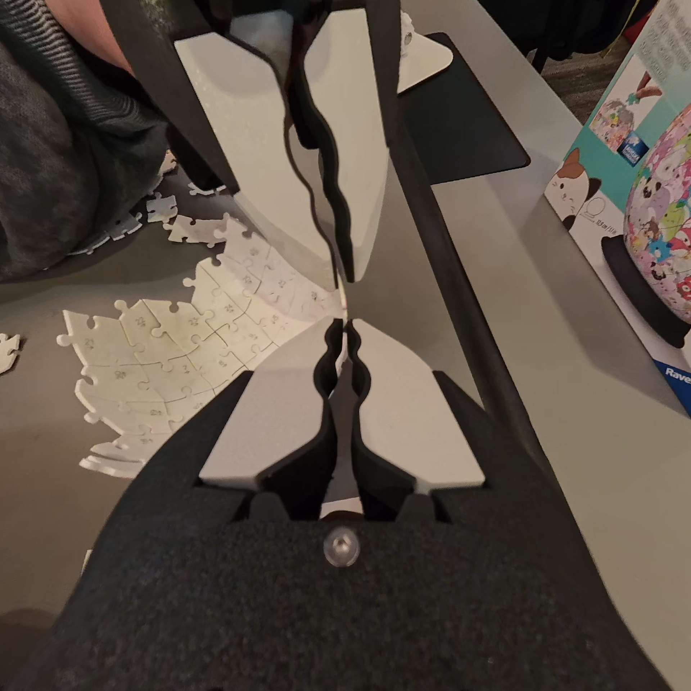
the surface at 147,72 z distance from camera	0.085m.
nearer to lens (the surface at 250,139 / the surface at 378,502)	The surface at 250,139.
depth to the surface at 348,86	0.104m.
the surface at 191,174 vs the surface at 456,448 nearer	The surface at 456,448.
